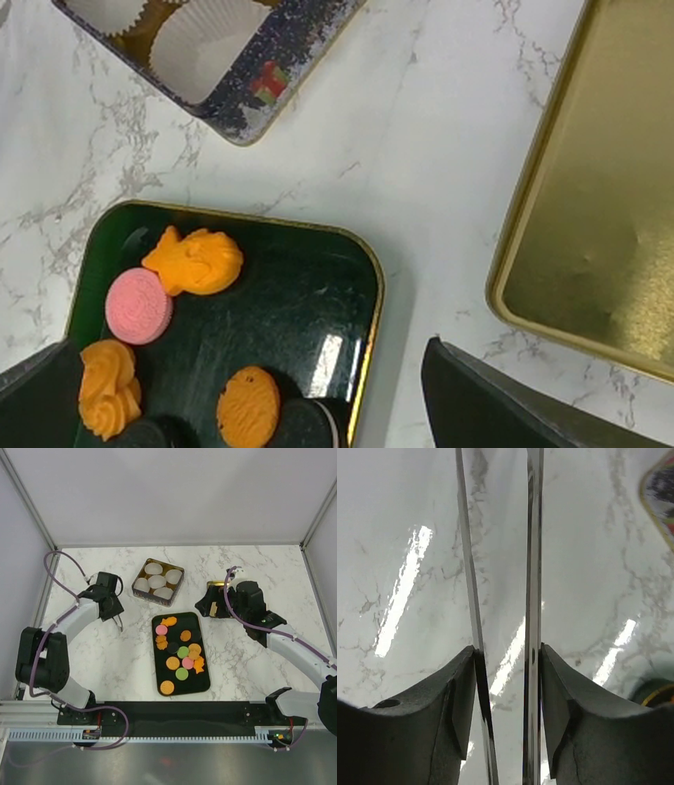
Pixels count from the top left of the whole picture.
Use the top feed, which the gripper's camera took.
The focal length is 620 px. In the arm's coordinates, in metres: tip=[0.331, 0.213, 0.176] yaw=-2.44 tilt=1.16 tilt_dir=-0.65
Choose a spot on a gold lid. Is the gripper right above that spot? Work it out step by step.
Gold lid: at (652, 195)
Spot straight below the gripper: (405, 388)
Gap right in the picture ≈ 0.111 m
Gap up in the picture ≈ 0.076 m
Picture right, in the arm's axes = (cos(yaw), sin(yaw)) = (cos(-2.44), sin(-2.44)) = (-0.764, -0.645)
Picture up, in the arm's axes = (-sin(yaw), cos(yaw)) = (0.645, -0.764)
Move = gap right × picture right + gap up × picture up = 0.111 × (-0.764, -0.645) + 0.076 × (0.645, -0.764) = (-0.036, -0.130) m
New position = tip + move = (0.331, 0.213) + (-0.036, -0.130) = (0.295, 0.083) m
Distance to move = √((-0.036)² + (-0.130)²) = 0.135 m
Lined up (within 0.02 m)? 0.135 ≥ 0.02, so no
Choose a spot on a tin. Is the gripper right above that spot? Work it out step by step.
Tin: at (307, 22)
Spot straight below the gripper: (405, 388)
Gap right in the picture ≈ -0.027 m
Gap up in the picture ≈ 0.183 m
Picture right, in the arm's axes = (cos(yaw), sin(yaw)) = (cos(-2.44), sin(-2.44)) = (-0.764, -0.645)
Picture up, in the arm's axes = (-sin(yaw), cos(yaw)) = (0.645, -0.764)
Move = gap right × picture right + gap up × picture up = -0.027 × (-0.764, -0.645) + 0.183 × (0.645, -0.764) = (0.139, -0.122) m
New position = tip + move = (0.331, 0.213) + (0.139, -0.122) = (0.470, 0.091) m
Distance to move = √(0.139² + (-0.122)²) = 0.185 m
Lined up (within 0.02 m)? 0.185 ≥ 0.02, so no
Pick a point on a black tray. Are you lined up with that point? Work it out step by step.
Black tray: at (307, 289)
Spot straight below the gripper: (405, 388)
Gap right in the picture ≈ -0.046 m
Gap up in the picture ≈ 0.053 m
Picture right, in the arm's axes = (cos(yaw), sin(yaw)) = (cos(-2.44), sin(-2.44)) = (-0.764, -0.645)
Picture up, in the arm's axes = (-sin(yaw), cos(yaw)) = (0.645, -0.764)
Move = gap right × picture right + gap up × picture up = -0.046 × (-0.764, -0.645) + 0.053 × (0.645, -0.764) = (0.069, -0.011) m
New position = tip + move = (0.331, 0.213) + (0.069, -0.011) = (0.400, 0.202) m
Distance to move = √(0.069² + (-0.011)²) = 0.070 m
Lined up (within 0.02 m)? 0.070 ≥ 0.02, so no
